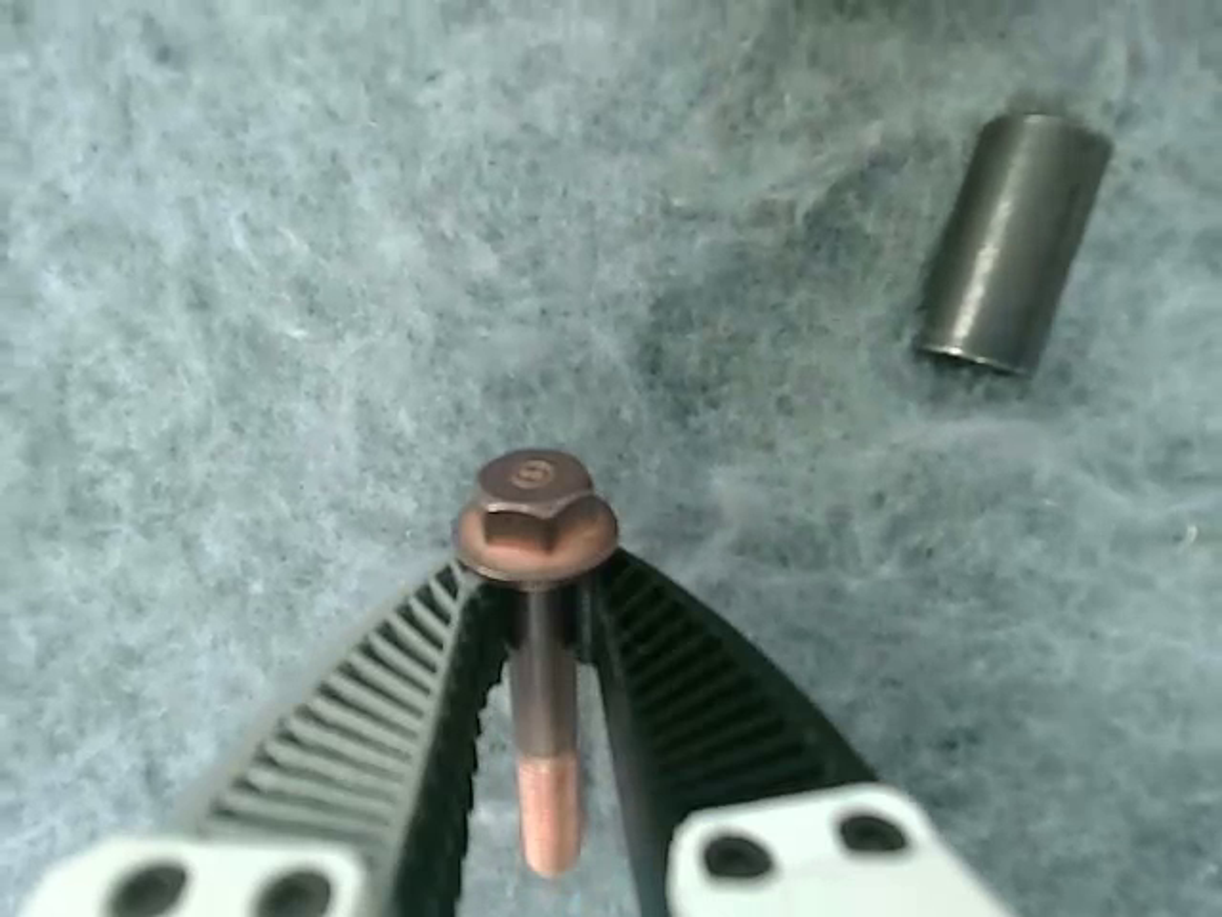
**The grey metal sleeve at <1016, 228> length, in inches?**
1.2 in

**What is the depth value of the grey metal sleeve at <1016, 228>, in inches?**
4.3 in

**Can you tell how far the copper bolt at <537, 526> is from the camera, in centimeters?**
10.4 cm

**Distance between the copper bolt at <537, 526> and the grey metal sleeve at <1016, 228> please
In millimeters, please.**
71 mm

